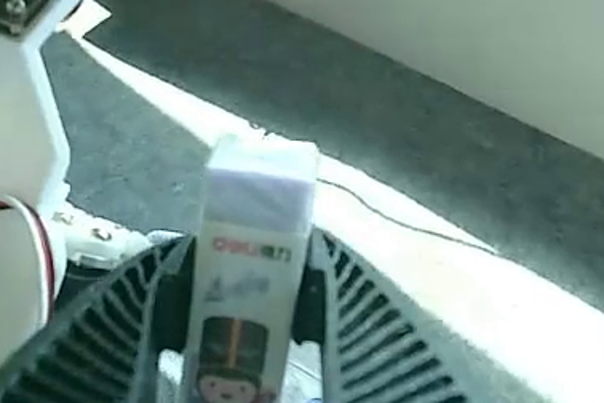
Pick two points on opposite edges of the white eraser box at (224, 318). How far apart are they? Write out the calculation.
Real size ≈ 1.7 cm
Opposite edges: (188, 314), (291, 326)
Apparent size = √((291 - 188)² + (326 - 314)²) = 104 px
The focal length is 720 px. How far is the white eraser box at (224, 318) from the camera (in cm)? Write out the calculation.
Distance from the camera = focal length · real size / apparent size = 720 · 1.7 / 104 = 11.8 cm
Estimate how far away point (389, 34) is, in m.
0.608
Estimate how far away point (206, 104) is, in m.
0.590
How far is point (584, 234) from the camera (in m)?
0.470
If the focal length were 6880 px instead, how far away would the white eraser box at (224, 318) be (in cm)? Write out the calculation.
Distance from the camera = focal length · real size / apparent size = 6880 · 1.7 / 104 = 112.5 cm
